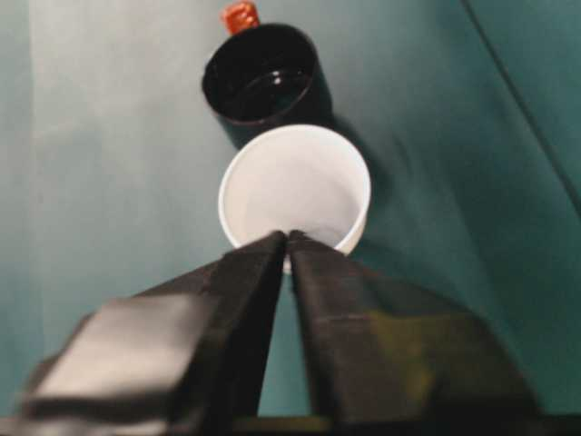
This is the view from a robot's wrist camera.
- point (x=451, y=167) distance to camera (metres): 0.34
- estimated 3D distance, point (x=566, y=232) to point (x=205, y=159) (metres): 0.23
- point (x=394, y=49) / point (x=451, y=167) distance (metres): 0.10
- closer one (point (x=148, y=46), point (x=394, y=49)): point (x=394, y=49)
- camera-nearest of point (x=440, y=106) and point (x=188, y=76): point (x=440, y=106)
